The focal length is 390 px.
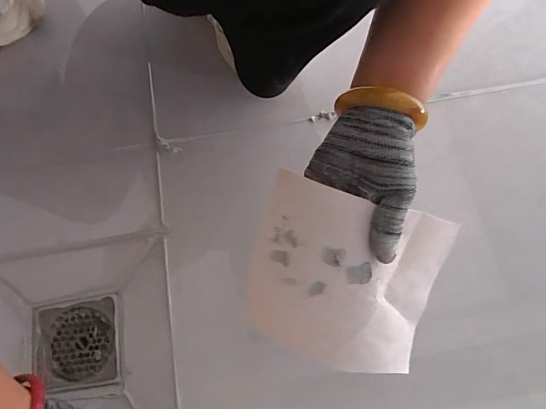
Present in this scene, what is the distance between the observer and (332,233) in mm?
312

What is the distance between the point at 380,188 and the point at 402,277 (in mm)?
90

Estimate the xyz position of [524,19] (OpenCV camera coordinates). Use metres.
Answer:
(0.341, -0.251, 0.535)

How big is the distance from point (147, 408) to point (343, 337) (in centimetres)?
24.0

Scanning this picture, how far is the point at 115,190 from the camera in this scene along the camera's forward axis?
34.15 inches

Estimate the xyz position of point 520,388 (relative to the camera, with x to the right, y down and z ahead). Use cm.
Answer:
(27.4, 20.5, 43.7)

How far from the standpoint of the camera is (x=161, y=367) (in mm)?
428

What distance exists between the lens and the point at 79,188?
81.9 centimetres

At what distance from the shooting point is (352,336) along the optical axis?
0.321 metres

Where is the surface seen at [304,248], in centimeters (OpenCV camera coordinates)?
(2.6, 3.5, 31.8)

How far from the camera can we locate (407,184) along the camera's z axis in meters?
0.291

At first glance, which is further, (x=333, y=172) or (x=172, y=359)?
(x=172, y=359)

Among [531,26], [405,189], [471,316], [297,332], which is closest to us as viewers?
[405,189]

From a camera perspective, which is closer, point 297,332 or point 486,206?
point 297,332

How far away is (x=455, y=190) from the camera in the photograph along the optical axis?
1.732ft

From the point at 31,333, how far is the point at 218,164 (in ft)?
0.949

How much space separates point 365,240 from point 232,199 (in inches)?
8.33

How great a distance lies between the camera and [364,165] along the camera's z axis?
30.1 cm

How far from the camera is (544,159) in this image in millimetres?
486

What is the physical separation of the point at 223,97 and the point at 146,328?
0.311 meters

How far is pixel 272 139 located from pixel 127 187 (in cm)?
49.7

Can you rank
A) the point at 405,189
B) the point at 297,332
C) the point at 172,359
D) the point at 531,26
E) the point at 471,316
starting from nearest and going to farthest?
1. the point at 405,189
2. the point at 297,332
3. the point at 172,359
4. the point at 471,316
5. the point at 531,26

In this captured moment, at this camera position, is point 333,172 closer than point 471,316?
Yes
